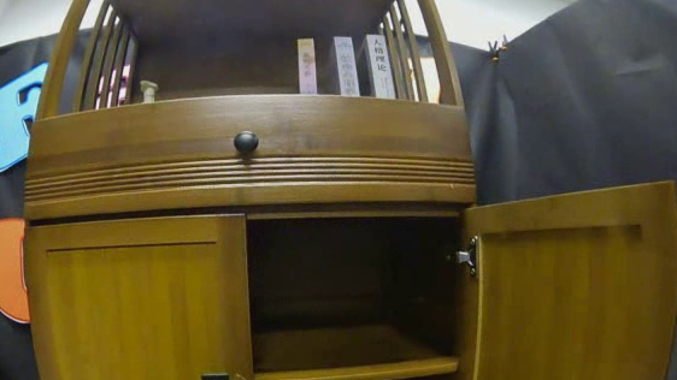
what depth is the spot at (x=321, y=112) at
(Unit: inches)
I'd say 17.1 in.
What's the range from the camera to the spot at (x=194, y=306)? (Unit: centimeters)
Close to 36.3 cm.
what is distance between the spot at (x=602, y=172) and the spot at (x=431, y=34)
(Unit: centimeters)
Approximately 61.1 cm.
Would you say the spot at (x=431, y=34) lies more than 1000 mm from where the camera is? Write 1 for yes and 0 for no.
0
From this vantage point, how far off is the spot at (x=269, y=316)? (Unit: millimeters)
698 mm.
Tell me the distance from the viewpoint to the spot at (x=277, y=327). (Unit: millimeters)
About 636 mm.
